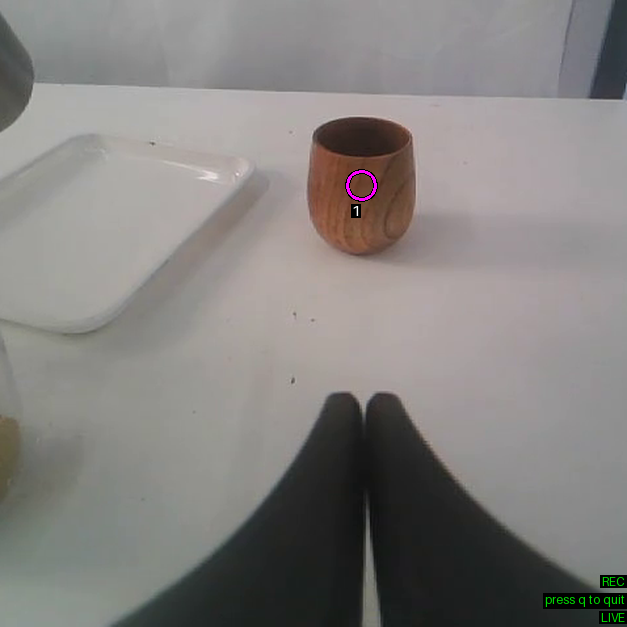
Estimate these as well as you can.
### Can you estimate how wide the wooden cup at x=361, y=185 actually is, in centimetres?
Roughly 7.3 centimetres

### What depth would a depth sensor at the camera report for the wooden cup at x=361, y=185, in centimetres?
Roughly 41.6 centimetres

